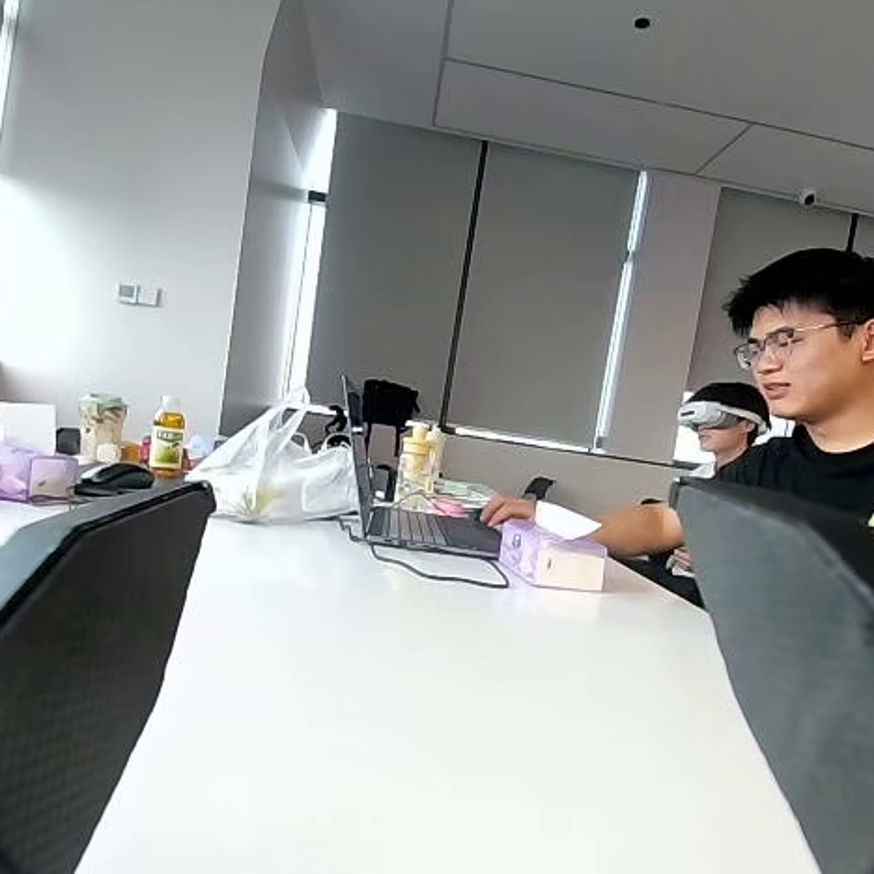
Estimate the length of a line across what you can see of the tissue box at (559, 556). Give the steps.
Physical size ≈ 14.0 cm
Edge pixels: (501, 549), (603, 563)
Size in the image = √((603 − 501)² + (563 − 549)²) = 103 px
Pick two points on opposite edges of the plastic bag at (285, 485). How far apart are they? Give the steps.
Physical size ≈ 17.2 cm
Edge pixels: (241, 429), (312, 518)
Size in the image = √((312 − 241)² + (518 − 429)²) = 114 px
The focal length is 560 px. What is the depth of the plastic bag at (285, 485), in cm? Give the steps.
Distance = focal length × physical size / size in the image = 560 × 17.2 / 114 = 84.5 cm
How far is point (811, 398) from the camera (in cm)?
78.4
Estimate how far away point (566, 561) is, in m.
0.687
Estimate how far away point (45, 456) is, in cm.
77.9
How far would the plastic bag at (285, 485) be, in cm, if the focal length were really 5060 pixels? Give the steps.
Distance = focal length × physical size / size in the image = 5060 × 17.2 / 114 = 763.4 cm
